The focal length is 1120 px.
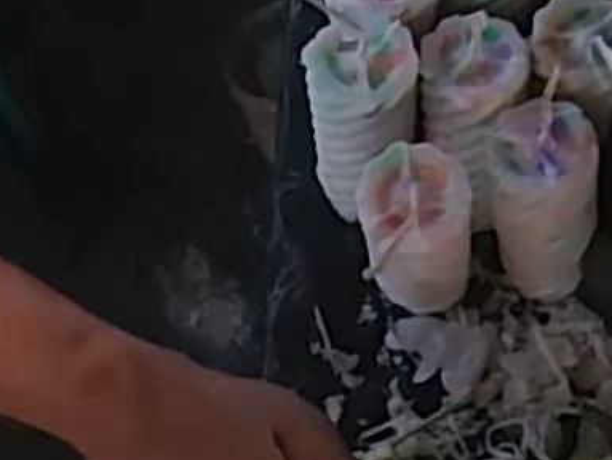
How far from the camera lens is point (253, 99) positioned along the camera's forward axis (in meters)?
1.34

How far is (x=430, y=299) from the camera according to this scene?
62.2 centimetres

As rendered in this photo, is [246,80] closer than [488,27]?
No

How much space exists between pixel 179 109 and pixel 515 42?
88.5cm

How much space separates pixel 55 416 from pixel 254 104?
0.91 m

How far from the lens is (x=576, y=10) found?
1.799 ft

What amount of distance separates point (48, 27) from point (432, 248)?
5.306ft

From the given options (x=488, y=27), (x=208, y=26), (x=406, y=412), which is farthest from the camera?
(x=208, y=26)

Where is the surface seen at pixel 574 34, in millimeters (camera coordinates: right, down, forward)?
(132, -96, 545)

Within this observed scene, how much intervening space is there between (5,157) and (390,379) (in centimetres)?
89.0

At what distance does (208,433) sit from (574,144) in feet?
0.71

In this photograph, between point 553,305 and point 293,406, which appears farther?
point 553,305

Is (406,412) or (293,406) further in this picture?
(406,412)

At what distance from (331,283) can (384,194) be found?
131mm

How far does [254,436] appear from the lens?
18.22 inches

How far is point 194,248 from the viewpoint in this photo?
1.47 m

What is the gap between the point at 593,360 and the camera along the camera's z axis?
0.61 metres

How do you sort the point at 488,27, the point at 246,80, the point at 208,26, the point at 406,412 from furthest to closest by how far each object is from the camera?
the point at 208,26 → the point at 246,80 → the point at 406,412 → the point at 488,27

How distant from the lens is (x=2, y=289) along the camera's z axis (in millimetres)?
434

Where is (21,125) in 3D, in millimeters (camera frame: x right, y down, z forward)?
(-349, -129, 1371)

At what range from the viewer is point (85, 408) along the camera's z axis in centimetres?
45.9

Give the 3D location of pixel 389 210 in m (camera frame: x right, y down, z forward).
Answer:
(0.039, -0.009, 0.519)

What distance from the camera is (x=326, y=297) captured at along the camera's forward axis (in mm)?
637
